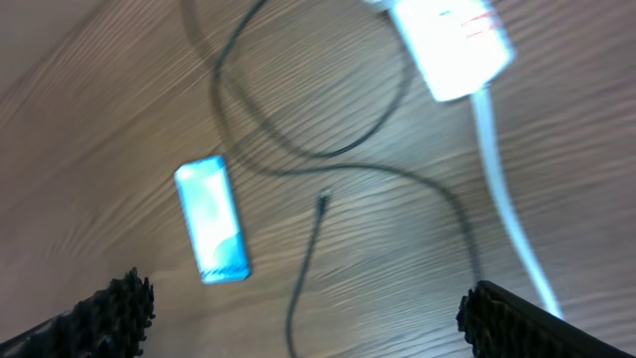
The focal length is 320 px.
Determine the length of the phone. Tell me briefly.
Probably 158 mm.
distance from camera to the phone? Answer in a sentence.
That's 410 mm.
